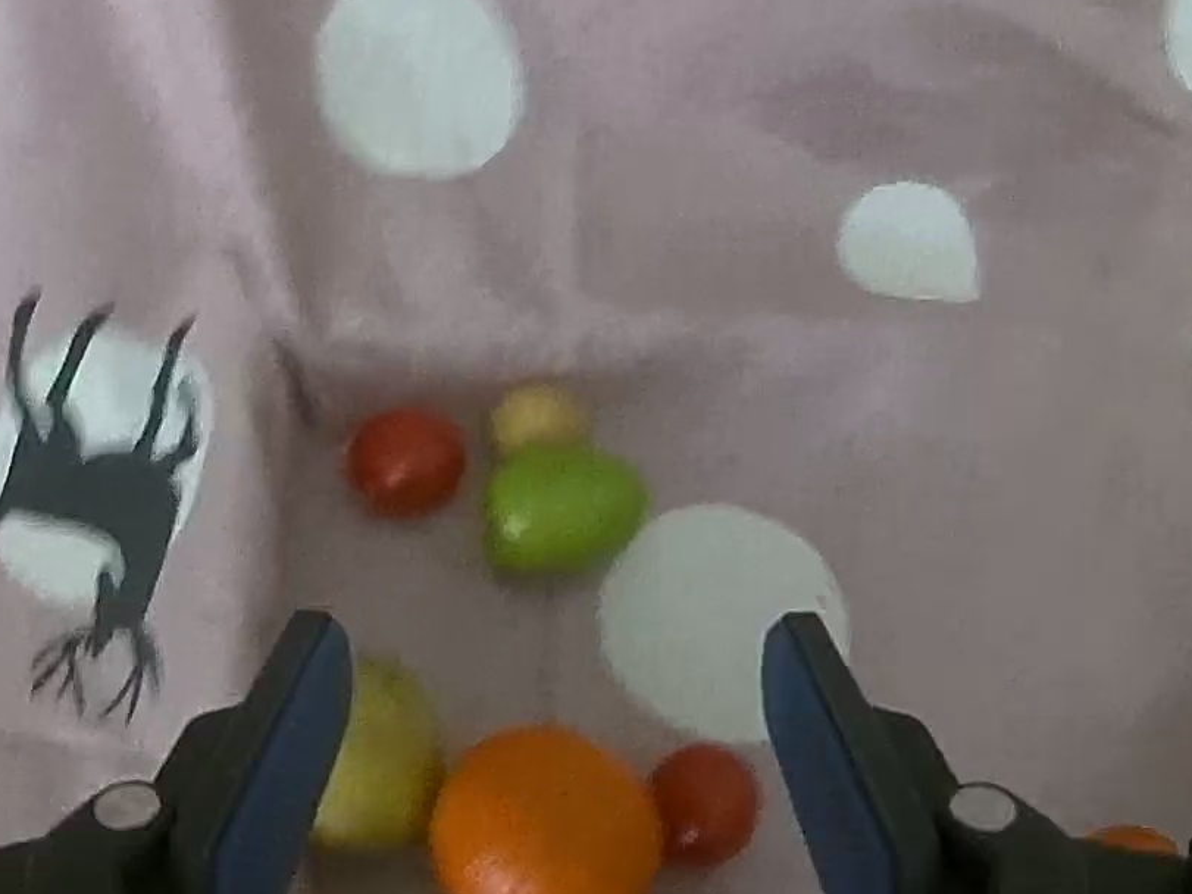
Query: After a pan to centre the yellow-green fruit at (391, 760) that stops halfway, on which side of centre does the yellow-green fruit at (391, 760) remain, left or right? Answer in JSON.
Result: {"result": "left"}
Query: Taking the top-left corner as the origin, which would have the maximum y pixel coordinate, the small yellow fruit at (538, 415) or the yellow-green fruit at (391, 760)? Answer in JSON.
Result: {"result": "the yellow-green fruit"}
